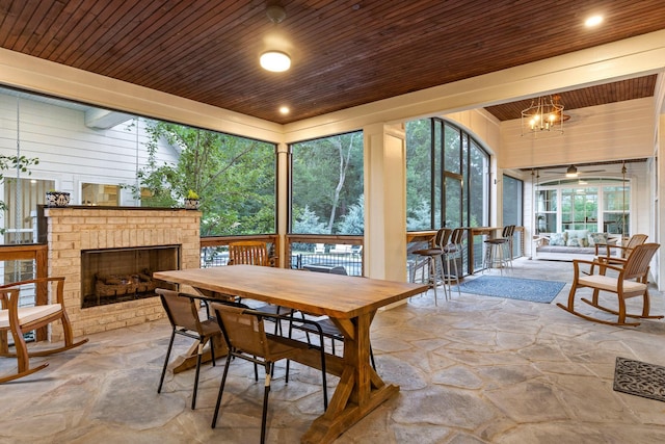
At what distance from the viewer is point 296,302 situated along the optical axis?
6.41ft

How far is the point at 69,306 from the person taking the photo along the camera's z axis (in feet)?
11.9

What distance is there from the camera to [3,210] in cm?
352

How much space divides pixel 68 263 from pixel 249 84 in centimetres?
273

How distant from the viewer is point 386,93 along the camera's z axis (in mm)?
4566

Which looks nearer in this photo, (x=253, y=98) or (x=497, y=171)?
(x=253, y=98)

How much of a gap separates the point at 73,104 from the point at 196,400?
3.49m

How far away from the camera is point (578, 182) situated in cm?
1055

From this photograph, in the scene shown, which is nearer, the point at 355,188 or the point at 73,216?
the point at 73,216

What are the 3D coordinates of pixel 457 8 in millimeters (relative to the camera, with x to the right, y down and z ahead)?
(947, -1612, 2709)

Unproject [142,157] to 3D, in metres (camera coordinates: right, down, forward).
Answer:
(-2.40, -0.81, 4.53)

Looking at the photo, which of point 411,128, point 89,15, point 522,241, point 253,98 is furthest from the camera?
point 522,241

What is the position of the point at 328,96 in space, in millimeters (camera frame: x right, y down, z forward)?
(-47, -1638, 4664)

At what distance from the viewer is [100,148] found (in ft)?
13.7

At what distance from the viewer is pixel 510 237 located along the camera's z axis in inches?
328

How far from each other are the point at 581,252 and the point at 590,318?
7.06 m

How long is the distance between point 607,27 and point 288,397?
384 centimetres

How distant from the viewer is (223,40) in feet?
10.3

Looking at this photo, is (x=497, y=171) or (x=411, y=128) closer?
(x=411, y=128)

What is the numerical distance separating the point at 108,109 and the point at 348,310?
154 inches

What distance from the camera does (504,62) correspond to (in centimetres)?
363

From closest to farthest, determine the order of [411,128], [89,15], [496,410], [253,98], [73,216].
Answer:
[496,410], [89,15], [73,216], [253,98], [411,128]

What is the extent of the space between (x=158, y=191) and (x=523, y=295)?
17.8 feet
